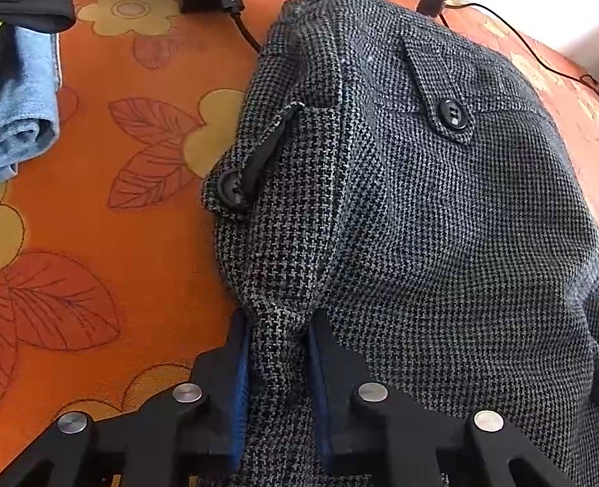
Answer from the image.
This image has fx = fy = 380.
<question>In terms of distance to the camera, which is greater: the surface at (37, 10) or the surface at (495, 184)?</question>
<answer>The surface at (495, 184).</answer>
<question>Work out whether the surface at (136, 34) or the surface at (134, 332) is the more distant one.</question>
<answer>The surface at (136, 34).</answer>
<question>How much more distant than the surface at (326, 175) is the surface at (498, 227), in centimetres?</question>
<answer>4.3 cm.</answer>
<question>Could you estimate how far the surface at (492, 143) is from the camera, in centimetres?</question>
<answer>17.7 cm.</answer>
